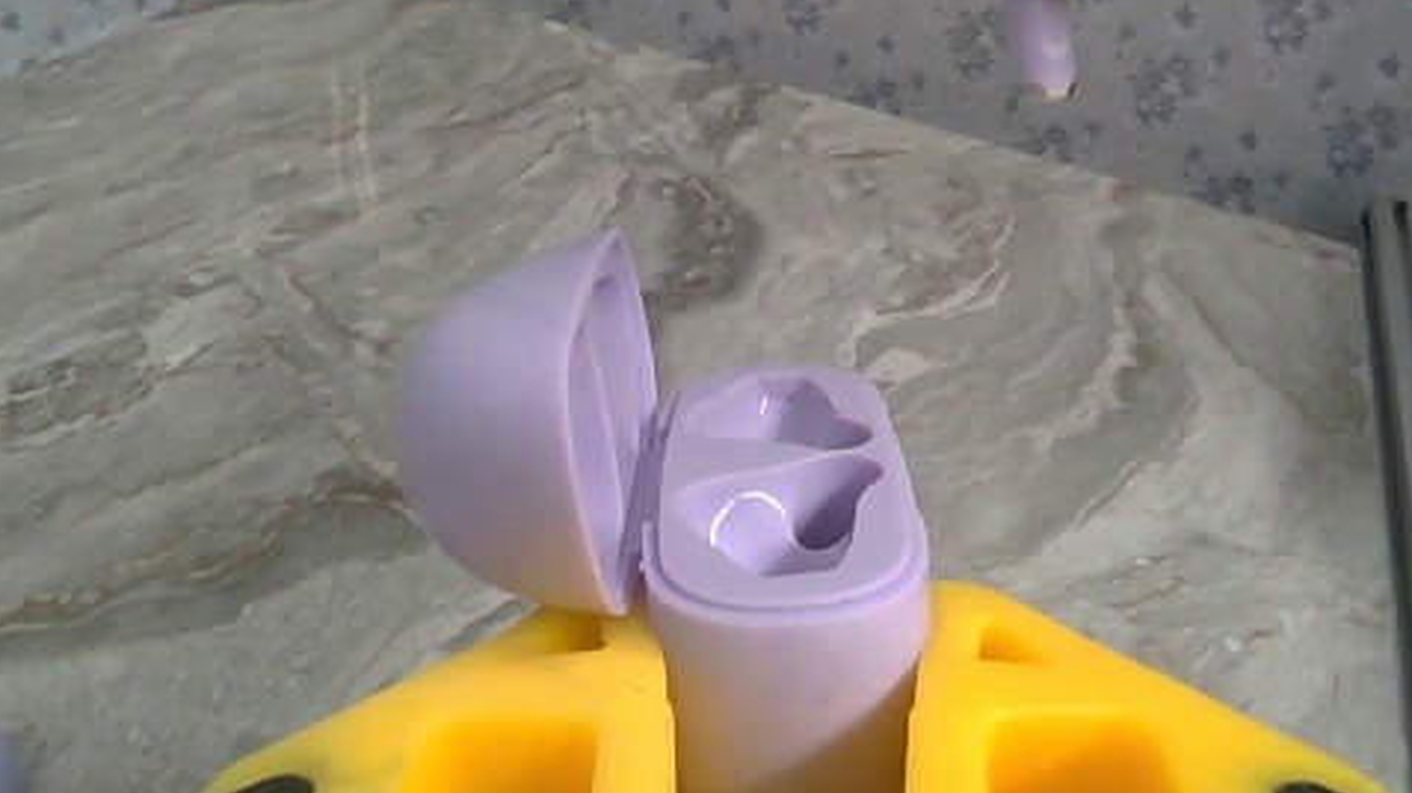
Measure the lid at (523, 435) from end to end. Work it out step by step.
True size ≈ 2.3 cm
Edges: (507, 590), (542, 255)
Size in pixels = √((542 - 507)² + (590 - 255)²) = 337 px
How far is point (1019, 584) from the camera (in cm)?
40.8
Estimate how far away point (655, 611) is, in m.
0.072
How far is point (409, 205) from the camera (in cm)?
55.8
